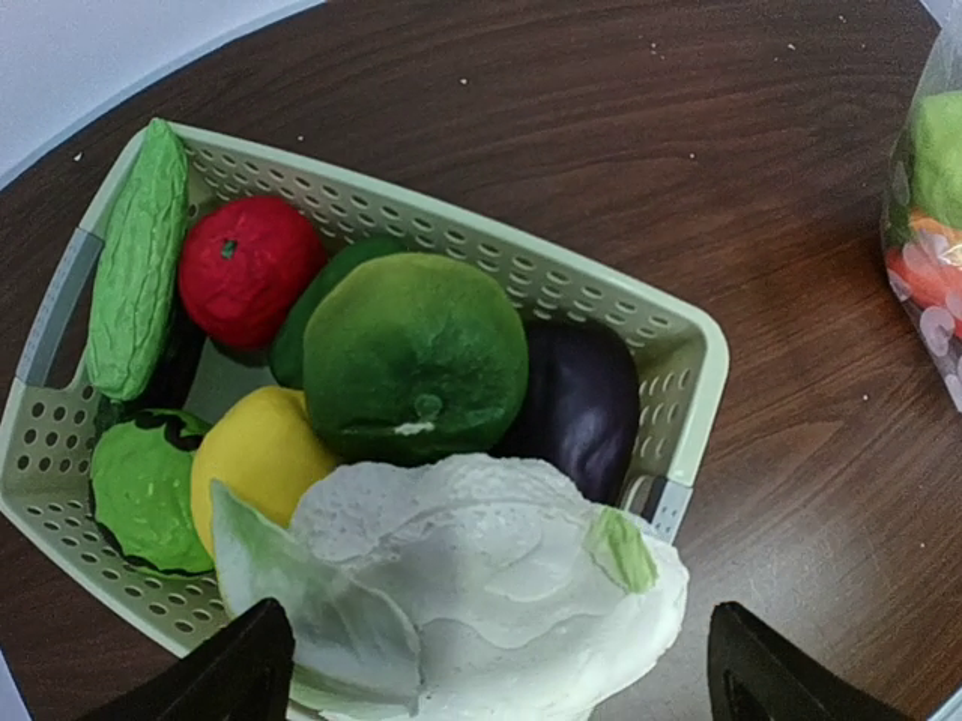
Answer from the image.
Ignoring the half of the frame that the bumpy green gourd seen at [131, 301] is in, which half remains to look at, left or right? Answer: Right.
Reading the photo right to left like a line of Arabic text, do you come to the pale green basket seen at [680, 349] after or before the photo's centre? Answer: Before.
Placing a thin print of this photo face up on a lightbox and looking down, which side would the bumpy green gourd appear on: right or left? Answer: Left.
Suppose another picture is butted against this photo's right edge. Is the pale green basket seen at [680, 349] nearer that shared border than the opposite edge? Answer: Yes.
